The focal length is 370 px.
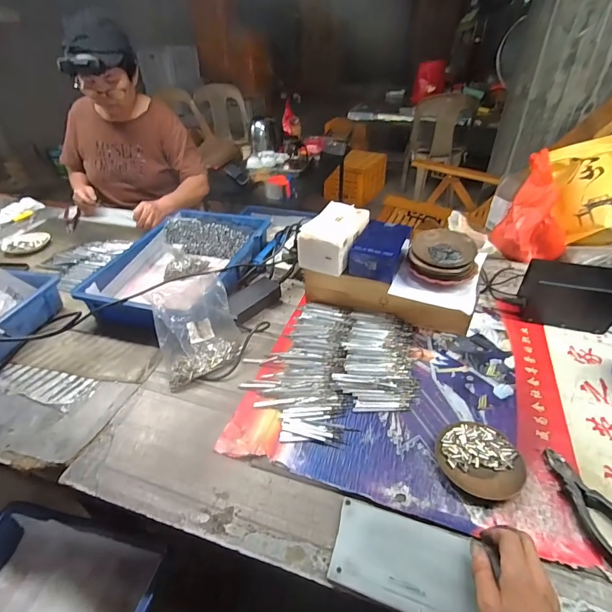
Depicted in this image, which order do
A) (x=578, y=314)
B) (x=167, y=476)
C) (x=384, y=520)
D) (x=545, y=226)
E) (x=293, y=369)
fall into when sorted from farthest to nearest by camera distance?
(x=545, y=226) → (x=578, y=314) → (x=293, y=369) → (x=167, y=476) → (x=384, y=520)

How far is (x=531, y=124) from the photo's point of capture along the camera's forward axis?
156.9cm

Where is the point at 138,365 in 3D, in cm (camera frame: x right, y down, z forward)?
(-31.1, 11.0, 68.0)

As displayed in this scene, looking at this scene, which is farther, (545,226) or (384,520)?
(545,226)

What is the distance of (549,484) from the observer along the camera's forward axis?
1.621 ft

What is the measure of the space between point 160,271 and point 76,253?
9.35 inches

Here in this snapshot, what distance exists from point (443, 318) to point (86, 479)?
65.7cm

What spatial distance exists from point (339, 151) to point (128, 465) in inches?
75.30

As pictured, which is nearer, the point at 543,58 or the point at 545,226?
the point at 545,226

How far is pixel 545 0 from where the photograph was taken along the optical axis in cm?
138.7

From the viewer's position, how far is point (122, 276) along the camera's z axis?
0.861 m

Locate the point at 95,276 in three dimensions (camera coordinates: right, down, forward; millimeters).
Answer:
(-457, -64, 797)

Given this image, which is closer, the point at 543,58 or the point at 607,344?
the point at 607,344

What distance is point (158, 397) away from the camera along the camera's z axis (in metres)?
0.627

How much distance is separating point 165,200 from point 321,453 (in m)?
0.889

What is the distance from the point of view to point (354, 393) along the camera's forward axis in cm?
61.4

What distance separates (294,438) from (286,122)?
1.901 meters

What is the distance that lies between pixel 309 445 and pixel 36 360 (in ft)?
1.795

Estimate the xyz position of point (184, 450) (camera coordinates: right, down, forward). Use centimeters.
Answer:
(-17.9, 21.3, 54.4)

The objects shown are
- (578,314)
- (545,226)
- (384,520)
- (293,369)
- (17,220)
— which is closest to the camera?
(384,520)

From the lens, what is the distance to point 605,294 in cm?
69.5

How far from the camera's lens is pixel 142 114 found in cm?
113.9

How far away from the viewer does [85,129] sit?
1152 mm
